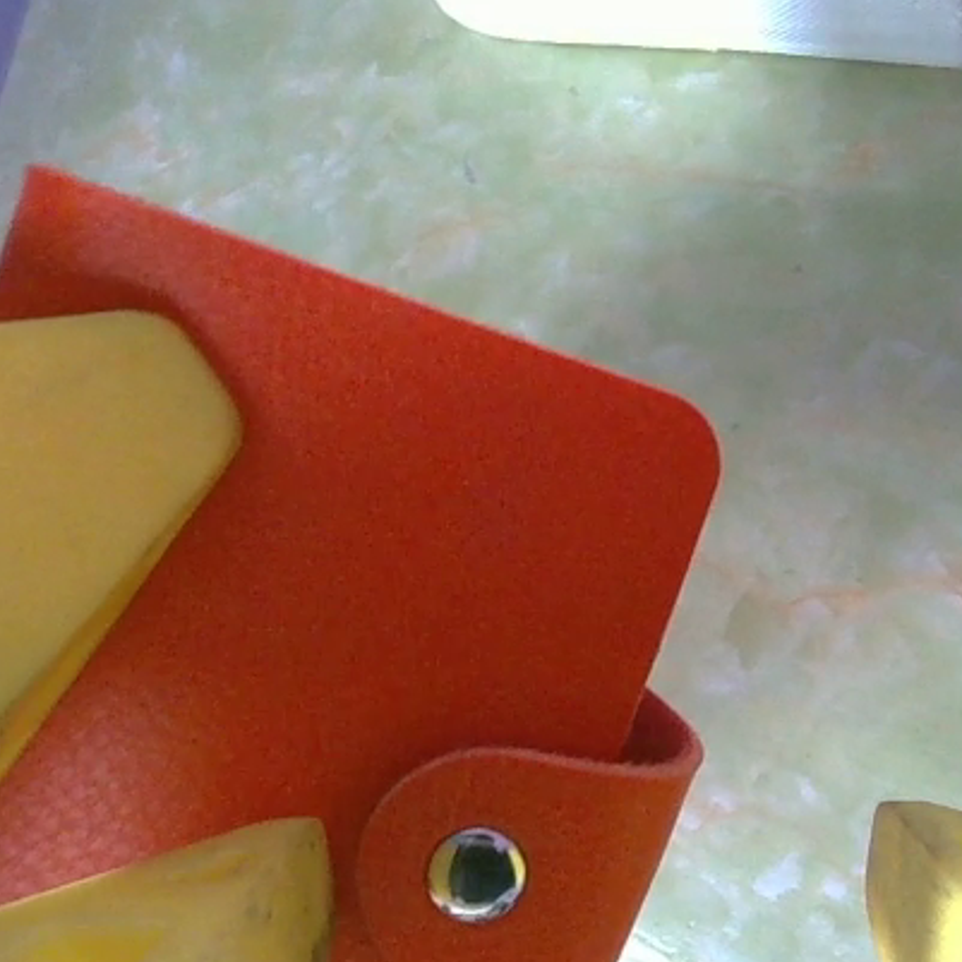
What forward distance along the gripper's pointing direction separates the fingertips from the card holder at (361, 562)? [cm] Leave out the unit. 1.0
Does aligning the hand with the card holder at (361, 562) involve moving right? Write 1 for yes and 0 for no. 0
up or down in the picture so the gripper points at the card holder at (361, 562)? up
